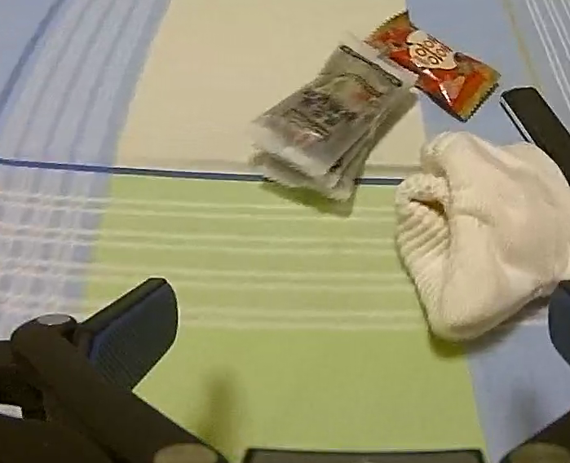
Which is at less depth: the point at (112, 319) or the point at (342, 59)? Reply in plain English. The point at (112, 319), it seems.
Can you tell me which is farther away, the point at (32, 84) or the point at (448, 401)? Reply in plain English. I think the point at (32, 84).
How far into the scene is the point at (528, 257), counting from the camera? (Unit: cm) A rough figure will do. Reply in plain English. Depth: 21cm.
